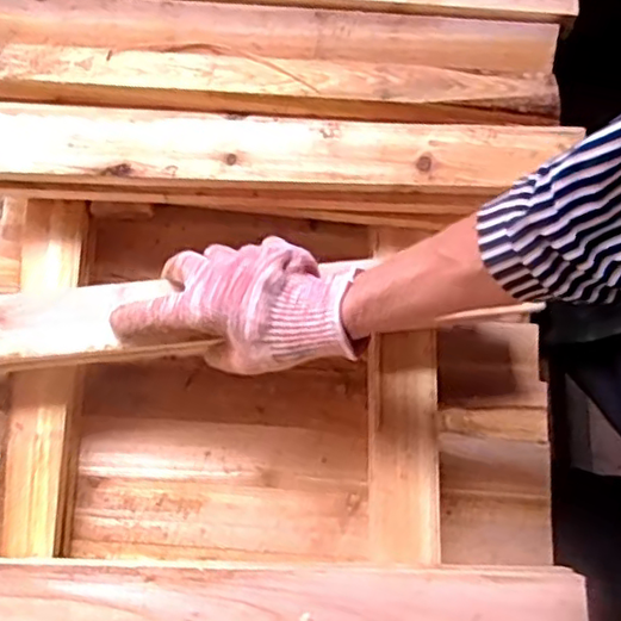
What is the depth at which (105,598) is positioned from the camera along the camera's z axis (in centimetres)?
51.8

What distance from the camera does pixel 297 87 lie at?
0.590 metres

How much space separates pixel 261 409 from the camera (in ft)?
2.036

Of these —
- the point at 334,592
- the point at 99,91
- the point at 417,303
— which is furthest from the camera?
the point at 99,91

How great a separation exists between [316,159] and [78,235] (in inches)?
8.81

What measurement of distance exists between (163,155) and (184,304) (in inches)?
5.19

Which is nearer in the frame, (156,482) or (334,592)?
(334,592)

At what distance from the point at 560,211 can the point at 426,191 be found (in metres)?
0.190

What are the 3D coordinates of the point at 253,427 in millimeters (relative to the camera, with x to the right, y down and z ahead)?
(-50, 101, 617)

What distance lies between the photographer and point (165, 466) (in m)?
0.613

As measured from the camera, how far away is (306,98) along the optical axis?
1.928 feet

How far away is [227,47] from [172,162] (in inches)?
5.00

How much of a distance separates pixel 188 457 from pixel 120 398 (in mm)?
82

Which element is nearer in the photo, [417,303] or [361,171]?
[417,303]

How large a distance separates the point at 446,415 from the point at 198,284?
0.251m

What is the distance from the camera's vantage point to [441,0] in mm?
627

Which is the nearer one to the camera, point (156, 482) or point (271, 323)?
point (271, 323)

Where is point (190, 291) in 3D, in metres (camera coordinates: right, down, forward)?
(-0.088, -0.014, 0.520)

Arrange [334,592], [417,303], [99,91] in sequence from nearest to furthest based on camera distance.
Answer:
[417,303]
[334,592]
[99,91]

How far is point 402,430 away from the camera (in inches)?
23.26

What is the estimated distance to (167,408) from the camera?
625mm

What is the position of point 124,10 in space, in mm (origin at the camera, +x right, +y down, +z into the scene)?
(-163, -263, 619)

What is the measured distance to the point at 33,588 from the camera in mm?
519
